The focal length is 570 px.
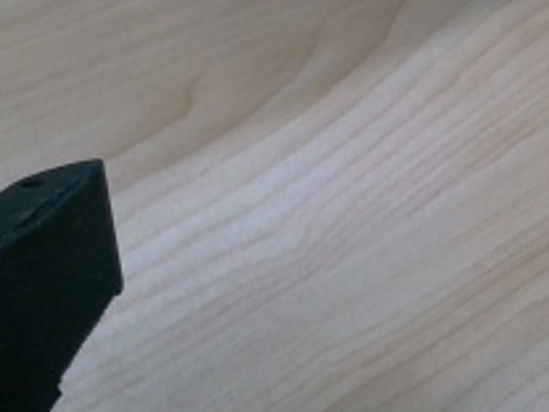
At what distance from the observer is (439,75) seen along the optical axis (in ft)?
0.664

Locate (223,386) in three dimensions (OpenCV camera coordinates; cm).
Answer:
(-1.2, 4.6, 14.9)

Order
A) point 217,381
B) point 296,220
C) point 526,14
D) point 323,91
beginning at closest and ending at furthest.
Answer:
point 217,381
point 296,220
point 323,91
point 526,14

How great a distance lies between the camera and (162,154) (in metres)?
0.186

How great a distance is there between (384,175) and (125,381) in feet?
0.309

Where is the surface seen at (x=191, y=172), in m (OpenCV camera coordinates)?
(-0.025, -0.010, 0.182)

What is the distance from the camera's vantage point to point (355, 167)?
182 millimetres

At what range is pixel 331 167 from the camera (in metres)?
0.182

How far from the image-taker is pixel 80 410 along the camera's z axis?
14.8 centimetres

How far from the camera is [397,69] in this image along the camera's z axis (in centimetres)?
20.4

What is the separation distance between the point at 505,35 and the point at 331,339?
0.140 metres

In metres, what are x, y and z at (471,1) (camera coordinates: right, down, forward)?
(0.081, -0.084, 0.224)

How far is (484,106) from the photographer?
194mm

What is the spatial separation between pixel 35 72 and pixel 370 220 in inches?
4.91

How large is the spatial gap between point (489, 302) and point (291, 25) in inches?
4.95

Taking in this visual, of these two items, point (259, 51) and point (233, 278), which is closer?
point (233, 278)

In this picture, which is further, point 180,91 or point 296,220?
point 180,91

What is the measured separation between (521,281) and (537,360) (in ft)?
0.077

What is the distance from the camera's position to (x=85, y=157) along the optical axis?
0.187 meters

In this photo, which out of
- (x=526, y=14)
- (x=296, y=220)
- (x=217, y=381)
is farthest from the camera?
(x=526, y=14)

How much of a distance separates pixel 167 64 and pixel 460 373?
0.141 m

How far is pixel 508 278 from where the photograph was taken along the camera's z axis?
0.160 metres

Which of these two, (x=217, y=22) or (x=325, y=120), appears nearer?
(x=325, y=120)
